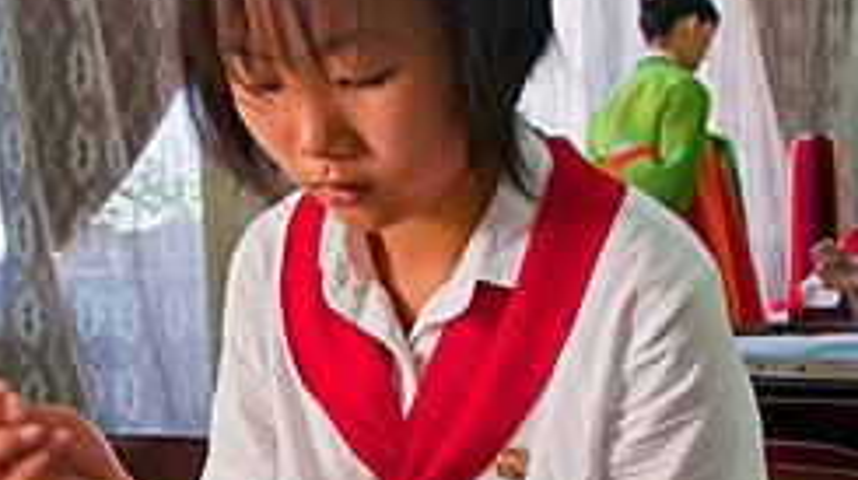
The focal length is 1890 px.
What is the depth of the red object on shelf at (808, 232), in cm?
317.2
